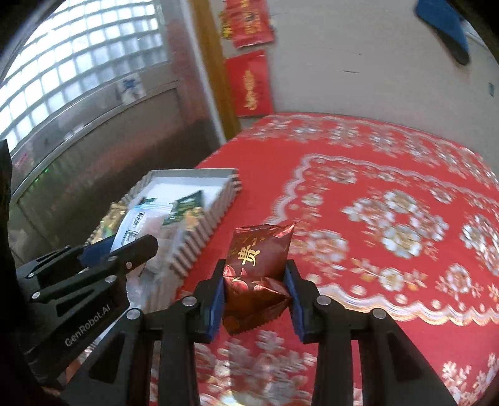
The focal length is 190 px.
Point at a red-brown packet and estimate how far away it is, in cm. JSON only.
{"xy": [257, 296], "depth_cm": 9.4}
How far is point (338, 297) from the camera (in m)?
0.163
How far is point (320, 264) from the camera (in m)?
0.194
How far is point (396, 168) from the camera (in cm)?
28.7
